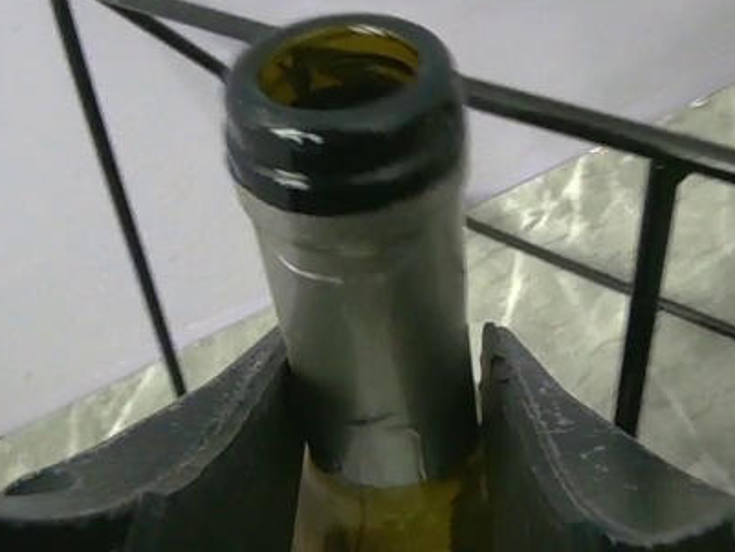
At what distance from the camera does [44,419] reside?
50.4 centimetres

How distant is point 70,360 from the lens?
45.2cm

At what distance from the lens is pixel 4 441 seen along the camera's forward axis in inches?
20.55

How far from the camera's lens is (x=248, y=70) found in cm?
9.7

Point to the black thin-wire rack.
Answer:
(653, 272)

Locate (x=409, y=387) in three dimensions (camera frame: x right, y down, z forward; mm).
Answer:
(6, 16, 116)

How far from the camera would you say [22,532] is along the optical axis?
0.169ft

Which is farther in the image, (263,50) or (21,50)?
(21,50)

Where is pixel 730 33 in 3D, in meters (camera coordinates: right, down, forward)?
(0.137, -0.091, 0.284)

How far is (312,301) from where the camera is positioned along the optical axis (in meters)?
0.105

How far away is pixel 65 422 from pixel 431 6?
0.359m

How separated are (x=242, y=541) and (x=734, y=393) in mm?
231

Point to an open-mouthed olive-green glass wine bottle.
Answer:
[347, 134]

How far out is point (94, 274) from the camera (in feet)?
1.228

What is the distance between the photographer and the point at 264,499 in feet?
0.401

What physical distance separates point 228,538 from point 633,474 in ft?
0.167

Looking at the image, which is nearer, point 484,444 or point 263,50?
point 263,50

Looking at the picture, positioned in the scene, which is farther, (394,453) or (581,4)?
(581,4)

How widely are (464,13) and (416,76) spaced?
17.6 cm
